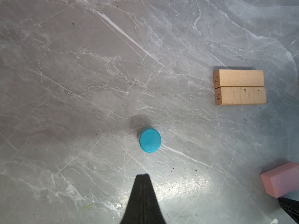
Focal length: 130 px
Point x=180, y=201 lies at roughly 19.3 cm from the camera.
Checking the pink bar near x=282, y=182 against point x=44, y=102, the farther from the camera turns out to be the pink bar near x=282, y=182.
The distance of the pink bar near x=282, y=182 from the upright blue cylinder near x=150, y=140 is about 21.4 cm.
Of point x=223, y=42 and the upright blue cylinder near x=150, y=140, the one with the larger depth is point x=223, y=42.
Of point x=50, y=28 and point x=230, y=187, the one in front from the camera's view is point x=50, y=28.
The segment joining point x=50, y=28 and point x=71, y=75 has a length of 7.5 cm.
Relative to the camera, point x=68, y=31 sits at a depth of 18.1 cm.
